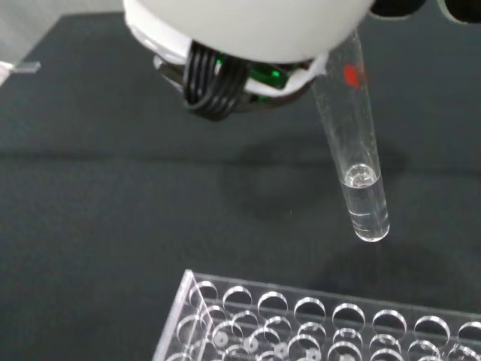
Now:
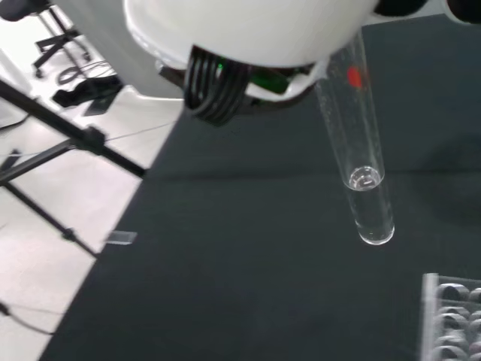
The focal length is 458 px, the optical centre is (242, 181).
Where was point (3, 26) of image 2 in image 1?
out of view
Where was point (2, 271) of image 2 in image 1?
out of view
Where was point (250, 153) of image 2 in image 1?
[67, 132]
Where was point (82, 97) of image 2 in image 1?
out of view
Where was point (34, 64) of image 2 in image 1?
out of view
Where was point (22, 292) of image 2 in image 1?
out of view
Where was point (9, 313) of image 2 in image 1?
out of view
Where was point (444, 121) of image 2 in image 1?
[267, 114]
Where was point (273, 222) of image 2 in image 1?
[73, 211]
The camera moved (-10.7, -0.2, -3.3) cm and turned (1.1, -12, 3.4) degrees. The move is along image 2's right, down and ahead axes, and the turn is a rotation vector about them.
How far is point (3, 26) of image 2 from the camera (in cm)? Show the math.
In image 1: out of view, so can't triangulate
Depth by eye: about 332.6 cm
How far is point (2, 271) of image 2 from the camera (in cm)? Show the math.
In image 1: out of view, so can't triangulate
Depth by eye: about 187.2 cm
